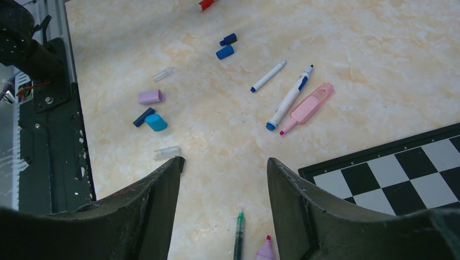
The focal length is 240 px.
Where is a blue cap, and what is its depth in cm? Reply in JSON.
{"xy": [155, 122], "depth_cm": 37.0}
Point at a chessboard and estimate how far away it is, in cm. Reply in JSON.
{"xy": [396, 178], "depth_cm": 28.5}
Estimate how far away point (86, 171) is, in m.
0.38
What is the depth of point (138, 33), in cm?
51.0
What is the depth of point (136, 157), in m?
0.38
